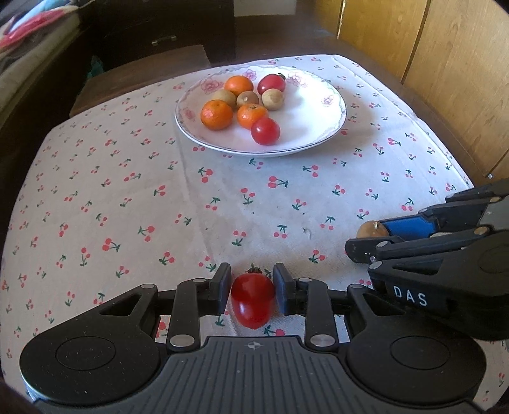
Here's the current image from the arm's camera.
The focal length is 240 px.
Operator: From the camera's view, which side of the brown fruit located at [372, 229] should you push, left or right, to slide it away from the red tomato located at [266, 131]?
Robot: left
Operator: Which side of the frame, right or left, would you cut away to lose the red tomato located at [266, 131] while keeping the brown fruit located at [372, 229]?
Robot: left
